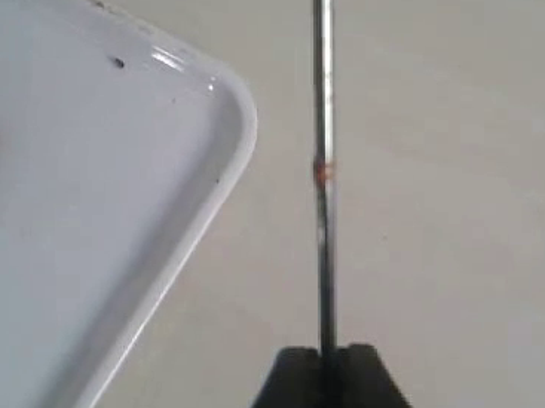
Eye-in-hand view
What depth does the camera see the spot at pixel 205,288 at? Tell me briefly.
Close to 28.0 centimetres.

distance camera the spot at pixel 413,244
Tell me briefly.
Looks like 27.9 centimetres.

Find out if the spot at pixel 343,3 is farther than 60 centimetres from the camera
Nope.

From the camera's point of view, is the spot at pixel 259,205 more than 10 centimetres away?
Yep.

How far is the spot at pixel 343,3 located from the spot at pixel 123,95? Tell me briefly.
Around 9.9 centimetres.

